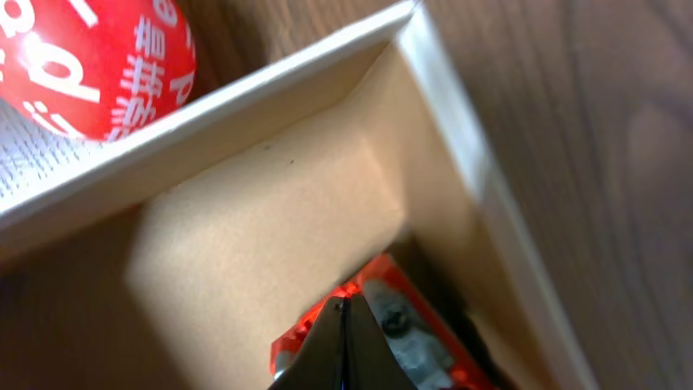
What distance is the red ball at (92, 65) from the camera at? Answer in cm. Around 10.0 centimeters.
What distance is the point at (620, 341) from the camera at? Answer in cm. Around 20.0 centimeters.
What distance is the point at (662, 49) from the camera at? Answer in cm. Around 18.5 centimeters.
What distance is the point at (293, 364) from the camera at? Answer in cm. Around 6.3 centimeters.
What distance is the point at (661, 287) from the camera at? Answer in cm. Around 20.0 centimeters.
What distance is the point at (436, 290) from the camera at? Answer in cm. Around 18.2 centimeters.
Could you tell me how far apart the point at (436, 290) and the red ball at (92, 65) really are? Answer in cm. Around 17.0 centimeters.
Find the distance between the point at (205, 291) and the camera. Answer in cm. Around 16.9 centimeters.
